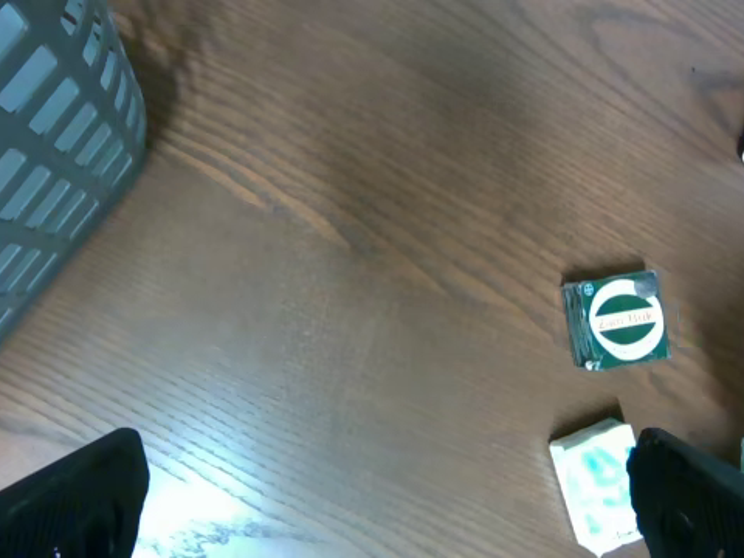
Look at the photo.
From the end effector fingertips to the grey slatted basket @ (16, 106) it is 6.9 in.
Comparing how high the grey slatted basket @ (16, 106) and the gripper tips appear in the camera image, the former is higher.
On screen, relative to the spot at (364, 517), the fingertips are higher.
